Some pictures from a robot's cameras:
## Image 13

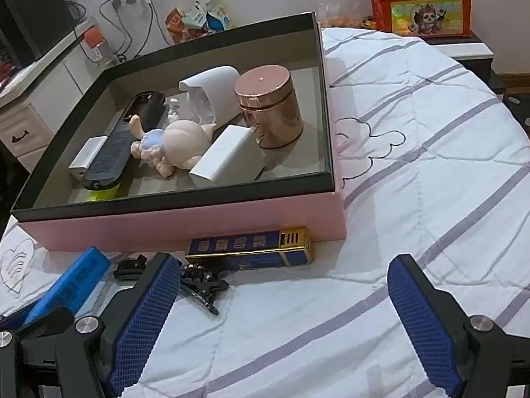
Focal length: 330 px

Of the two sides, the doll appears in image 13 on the left.
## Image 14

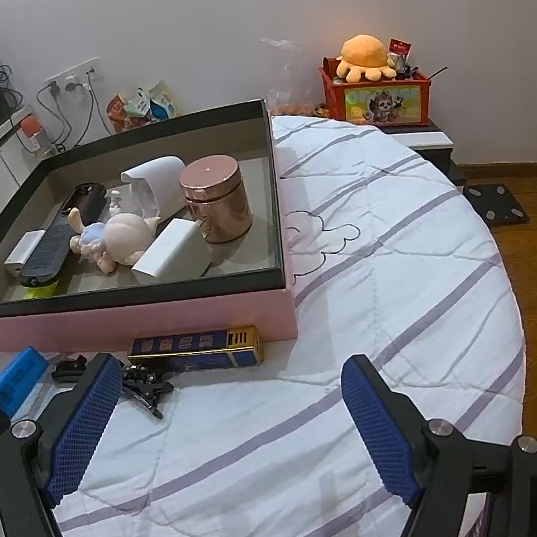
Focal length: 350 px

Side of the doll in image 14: left.
